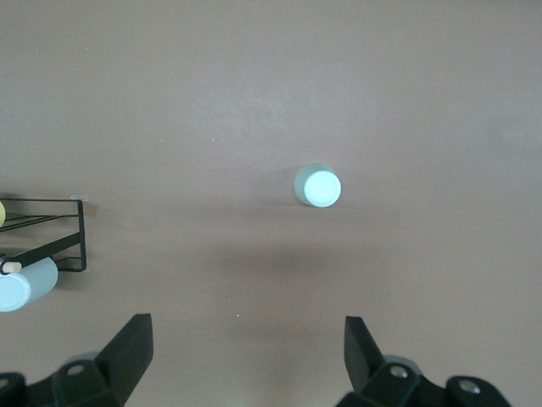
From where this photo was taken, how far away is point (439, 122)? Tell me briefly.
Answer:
About 22.3 inches from the camera.
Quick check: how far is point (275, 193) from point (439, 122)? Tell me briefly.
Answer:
I'd say 12.3 inches.
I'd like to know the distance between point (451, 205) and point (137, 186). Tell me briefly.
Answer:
I'd say 22.2 inches.
